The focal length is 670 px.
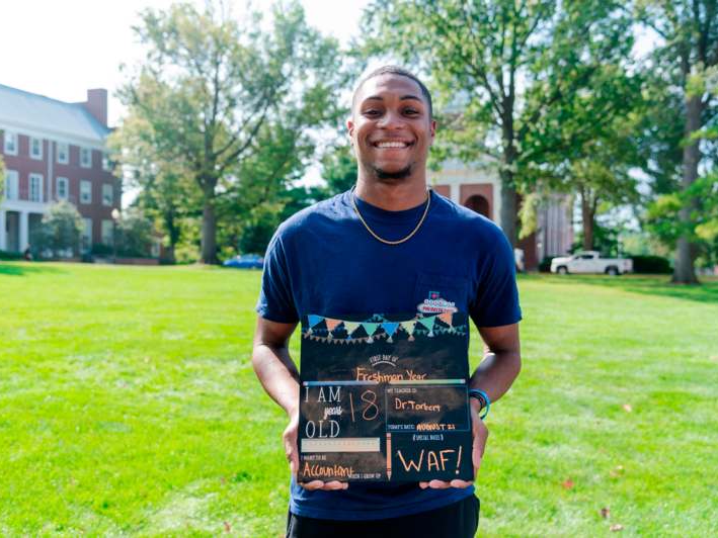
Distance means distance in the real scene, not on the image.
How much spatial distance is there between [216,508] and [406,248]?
3.36 m

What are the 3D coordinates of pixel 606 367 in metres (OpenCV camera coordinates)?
(3.67, 1.46, 9.94)

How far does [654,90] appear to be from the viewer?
3306cm

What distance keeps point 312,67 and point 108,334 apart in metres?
34.1

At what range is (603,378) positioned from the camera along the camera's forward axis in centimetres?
917

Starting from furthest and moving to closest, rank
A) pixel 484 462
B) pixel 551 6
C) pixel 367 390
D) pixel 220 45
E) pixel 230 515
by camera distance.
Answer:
1. pixel 220 45
2. pixel 551 6
3. pixel 484 462
4. pixel 230 515
5. pixel 367 390

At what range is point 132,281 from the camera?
23717 millimetres

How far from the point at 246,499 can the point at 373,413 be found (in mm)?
3311

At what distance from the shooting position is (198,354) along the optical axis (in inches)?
396

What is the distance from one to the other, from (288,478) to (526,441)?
7.73 ft

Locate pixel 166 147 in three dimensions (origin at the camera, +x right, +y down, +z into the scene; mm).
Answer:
(-11351, -7201, 39850)

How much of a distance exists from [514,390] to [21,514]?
566cm

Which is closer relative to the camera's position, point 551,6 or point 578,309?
point 578,309

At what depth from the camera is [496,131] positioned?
3567 cm

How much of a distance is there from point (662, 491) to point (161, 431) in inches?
172

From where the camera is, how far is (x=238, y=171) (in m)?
43.2

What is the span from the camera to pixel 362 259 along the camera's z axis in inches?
85.0

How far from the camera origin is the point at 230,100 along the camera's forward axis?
41937mm

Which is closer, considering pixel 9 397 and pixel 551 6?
pixel 9 397

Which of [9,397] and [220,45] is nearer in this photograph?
[9,397]

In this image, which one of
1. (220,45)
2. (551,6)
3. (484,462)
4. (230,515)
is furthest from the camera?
(220,45)

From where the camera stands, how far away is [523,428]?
6.73 meters

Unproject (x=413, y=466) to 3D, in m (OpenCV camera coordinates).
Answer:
(0.16, 0.58, 1.96)
